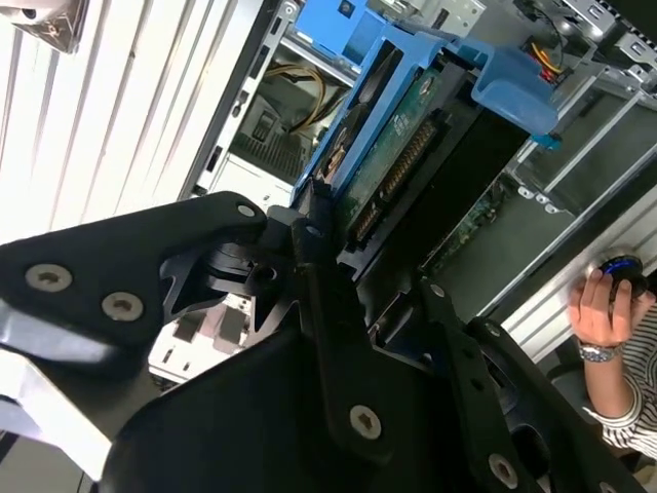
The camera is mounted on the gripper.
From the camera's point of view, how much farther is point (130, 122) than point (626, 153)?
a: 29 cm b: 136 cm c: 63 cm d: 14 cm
d
